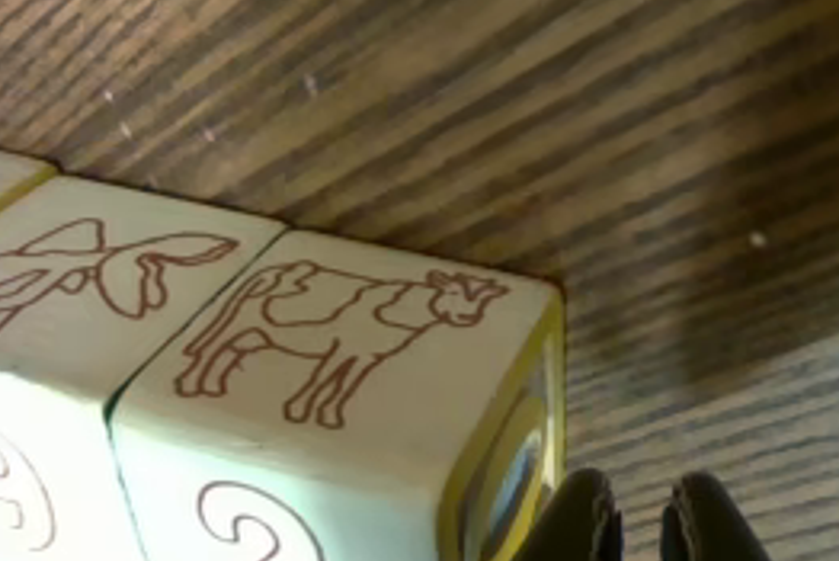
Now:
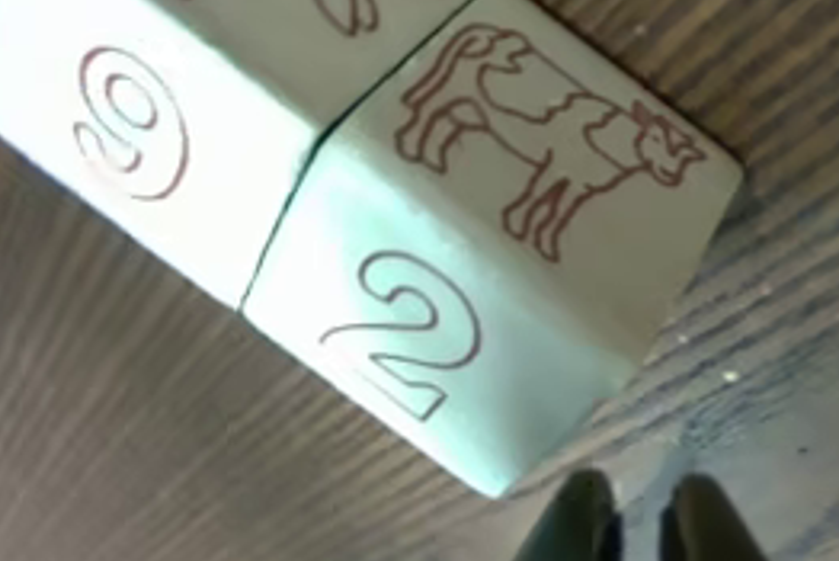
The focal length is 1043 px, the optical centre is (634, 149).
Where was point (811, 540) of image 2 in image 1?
out of view
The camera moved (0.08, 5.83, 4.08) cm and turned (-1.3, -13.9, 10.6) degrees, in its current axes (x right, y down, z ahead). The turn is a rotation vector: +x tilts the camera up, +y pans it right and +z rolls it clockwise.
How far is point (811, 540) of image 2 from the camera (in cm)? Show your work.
Same point in image 1: out of view, so can't triangulate
Estimated depth ≈ 13.2 cm
